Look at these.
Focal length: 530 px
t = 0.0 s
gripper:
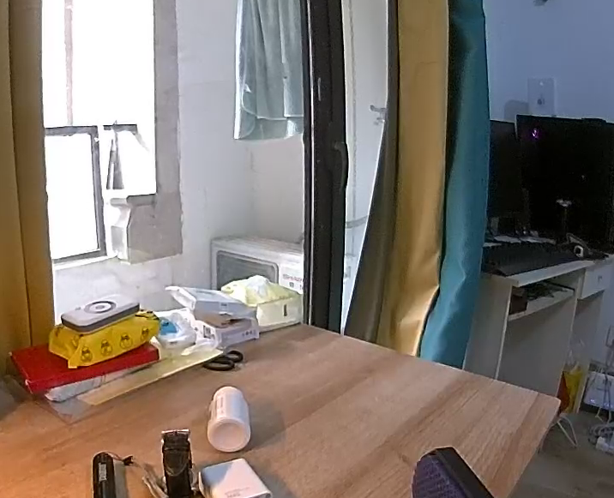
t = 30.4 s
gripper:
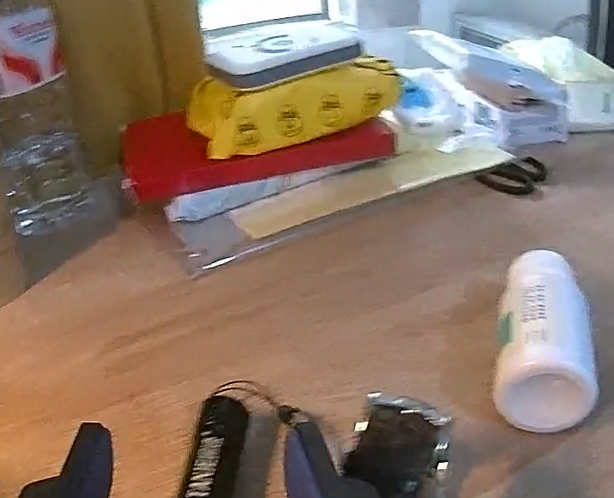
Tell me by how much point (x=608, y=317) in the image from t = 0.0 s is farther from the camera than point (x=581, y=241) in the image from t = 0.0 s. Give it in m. 0.26 meters
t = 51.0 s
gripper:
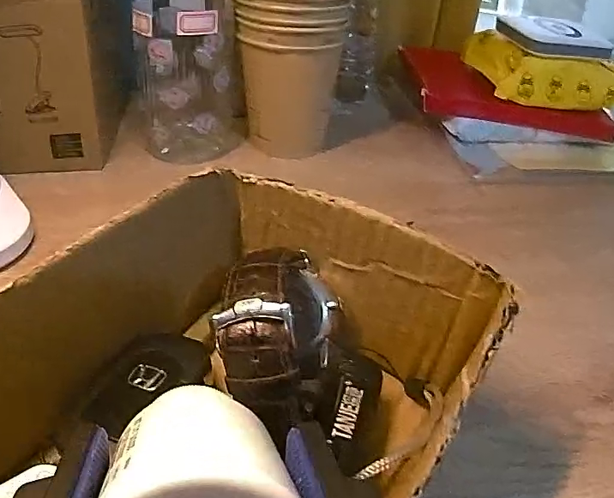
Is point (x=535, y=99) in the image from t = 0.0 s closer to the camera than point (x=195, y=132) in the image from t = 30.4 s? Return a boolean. False
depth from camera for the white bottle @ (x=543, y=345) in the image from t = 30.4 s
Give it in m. 0.18 meters
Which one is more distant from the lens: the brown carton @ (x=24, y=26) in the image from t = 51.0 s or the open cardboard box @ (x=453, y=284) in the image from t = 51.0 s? The brown carton
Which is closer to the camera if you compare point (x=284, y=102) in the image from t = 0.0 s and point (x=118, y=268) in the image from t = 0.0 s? Point (x=284, y=102) in the image from t = 0.0 s
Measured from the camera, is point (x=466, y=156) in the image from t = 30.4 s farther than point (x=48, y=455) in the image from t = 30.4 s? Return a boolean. True
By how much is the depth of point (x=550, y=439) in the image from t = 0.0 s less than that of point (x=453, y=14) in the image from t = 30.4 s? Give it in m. 0.34 meters
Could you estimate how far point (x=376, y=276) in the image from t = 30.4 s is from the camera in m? 0.28 meters
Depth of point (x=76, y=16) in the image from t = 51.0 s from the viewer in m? 0.26 meters
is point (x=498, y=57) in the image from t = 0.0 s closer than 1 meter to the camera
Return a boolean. False
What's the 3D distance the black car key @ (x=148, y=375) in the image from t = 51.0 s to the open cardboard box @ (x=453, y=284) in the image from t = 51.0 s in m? 0.11 meters
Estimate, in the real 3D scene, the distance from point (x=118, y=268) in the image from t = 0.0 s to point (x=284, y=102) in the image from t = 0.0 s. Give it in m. 1.09 meters
